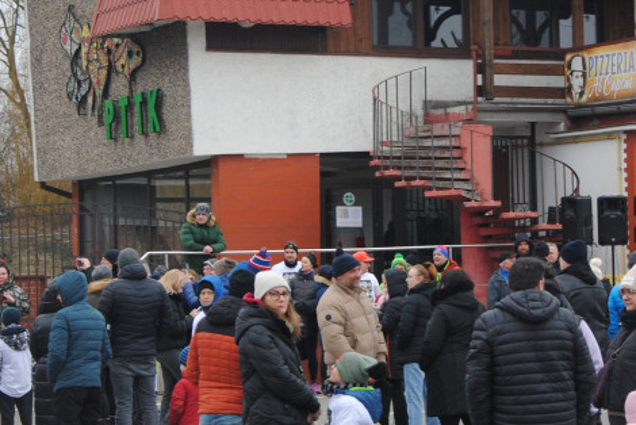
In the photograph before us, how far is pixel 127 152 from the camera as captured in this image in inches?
1055

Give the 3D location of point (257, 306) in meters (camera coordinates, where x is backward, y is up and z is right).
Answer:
(-8.37, -0.56, -0.36)

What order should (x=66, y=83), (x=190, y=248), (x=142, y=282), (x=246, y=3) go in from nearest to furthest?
(x=142, y=282), (x=190, y=248), (x=246, y=3), (x=66, y=83)

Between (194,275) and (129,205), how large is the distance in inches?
393

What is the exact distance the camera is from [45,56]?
30540 millimetres

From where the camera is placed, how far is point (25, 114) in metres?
37.5

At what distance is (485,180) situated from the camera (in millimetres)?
22741

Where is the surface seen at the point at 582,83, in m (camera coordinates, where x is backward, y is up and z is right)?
(-24.23, 2.24, 4.58)

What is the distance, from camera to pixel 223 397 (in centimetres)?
864

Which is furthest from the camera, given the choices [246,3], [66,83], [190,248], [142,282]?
[66,83]

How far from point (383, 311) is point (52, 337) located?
4450 millimetres

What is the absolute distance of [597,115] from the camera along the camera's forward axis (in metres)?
24.1

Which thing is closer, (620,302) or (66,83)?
(620,302)

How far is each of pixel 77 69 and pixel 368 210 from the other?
6860 millimetres

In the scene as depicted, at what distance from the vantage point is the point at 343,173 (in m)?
27.1

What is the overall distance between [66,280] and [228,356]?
3.41 meters

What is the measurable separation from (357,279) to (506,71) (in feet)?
45.0

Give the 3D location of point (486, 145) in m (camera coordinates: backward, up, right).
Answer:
(-22.95, 1.10, 2.76)

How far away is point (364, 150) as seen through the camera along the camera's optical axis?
2482cm

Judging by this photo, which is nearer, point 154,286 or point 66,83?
point 154,286

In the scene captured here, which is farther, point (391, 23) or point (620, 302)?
point (391, 23)

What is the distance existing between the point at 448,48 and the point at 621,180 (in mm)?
4496

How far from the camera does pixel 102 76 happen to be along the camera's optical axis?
90.4 ft
